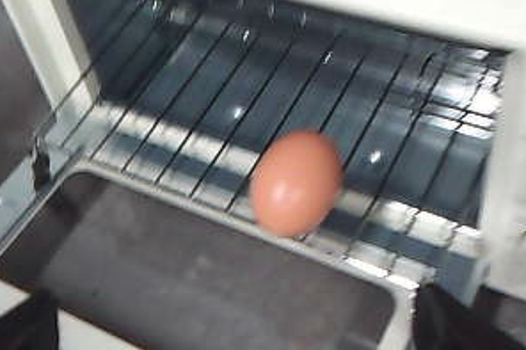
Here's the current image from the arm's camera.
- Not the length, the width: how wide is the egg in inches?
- 2 inches or so.
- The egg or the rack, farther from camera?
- The rack, by depth.
